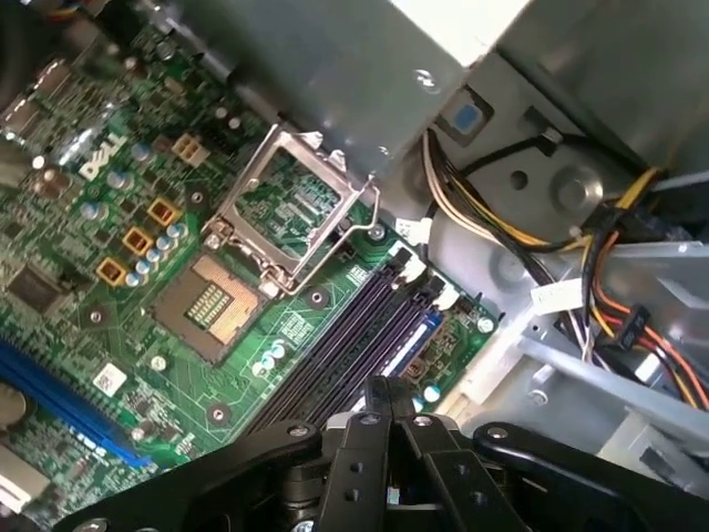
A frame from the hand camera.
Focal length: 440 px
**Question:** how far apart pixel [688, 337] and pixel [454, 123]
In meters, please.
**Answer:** Approx. 0.15 meters

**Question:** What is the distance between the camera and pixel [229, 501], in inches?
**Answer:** Approx. 4 inches

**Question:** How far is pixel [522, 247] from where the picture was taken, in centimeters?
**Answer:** Approx. 22 centimeters

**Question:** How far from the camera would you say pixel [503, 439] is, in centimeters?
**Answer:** Approx. 11 centimeters

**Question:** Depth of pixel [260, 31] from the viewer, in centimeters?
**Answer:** Approx. 14 centimeters

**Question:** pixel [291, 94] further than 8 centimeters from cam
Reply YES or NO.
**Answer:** YES

